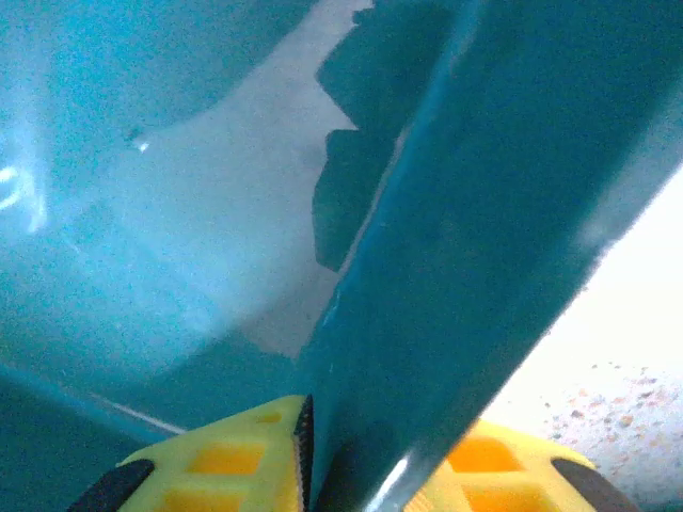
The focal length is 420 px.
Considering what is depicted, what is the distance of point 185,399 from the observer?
150 mm

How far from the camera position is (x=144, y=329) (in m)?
0.142

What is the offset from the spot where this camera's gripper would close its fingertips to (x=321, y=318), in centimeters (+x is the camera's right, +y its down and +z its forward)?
(-0.8, -1.7, 3.3)

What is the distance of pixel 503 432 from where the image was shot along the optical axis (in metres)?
0.070

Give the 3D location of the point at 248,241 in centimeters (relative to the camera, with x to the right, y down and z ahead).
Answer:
(-2.8, -0.5, 12.1)

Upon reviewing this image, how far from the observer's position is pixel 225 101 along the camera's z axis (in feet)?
0.340

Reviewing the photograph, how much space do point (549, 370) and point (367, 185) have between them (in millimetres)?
77

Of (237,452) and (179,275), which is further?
(179,275)

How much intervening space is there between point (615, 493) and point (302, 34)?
102 millimetres

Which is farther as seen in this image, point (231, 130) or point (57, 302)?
point (57, 302)

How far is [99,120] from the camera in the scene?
113 mm

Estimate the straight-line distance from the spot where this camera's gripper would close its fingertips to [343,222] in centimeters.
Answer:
4.8

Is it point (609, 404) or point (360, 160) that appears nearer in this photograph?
point (360, 160)

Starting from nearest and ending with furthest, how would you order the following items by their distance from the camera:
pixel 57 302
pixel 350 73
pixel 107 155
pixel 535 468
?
pixel 535 468 < pixel 350 73 < pixel 107 155 < pixel 57 302

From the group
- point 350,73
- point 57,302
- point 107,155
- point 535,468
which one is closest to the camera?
point 535,468

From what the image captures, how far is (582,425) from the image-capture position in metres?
0.130

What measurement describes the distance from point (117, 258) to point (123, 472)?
9.2 cm

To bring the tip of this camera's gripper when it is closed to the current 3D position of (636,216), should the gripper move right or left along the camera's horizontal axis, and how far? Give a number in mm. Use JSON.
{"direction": "right", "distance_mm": 27}

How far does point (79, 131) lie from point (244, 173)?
5.0 cm

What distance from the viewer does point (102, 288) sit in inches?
5.48

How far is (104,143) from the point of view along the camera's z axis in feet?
0.384

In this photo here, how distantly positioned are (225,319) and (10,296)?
78 mm

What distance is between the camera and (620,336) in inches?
4.50

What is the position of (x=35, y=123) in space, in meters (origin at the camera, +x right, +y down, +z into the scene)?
(-0.085, -0.038, 0.115)

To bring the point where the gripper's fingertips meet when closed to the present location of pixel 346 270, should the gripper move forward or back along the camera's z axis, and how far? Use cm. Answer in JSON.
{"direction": "forward", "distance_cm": 2.4}

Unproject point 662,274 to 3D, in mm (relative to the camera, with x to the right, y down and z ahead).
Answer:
(81, 4, 104)

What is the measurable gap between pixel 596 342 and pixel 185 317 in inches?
4.94
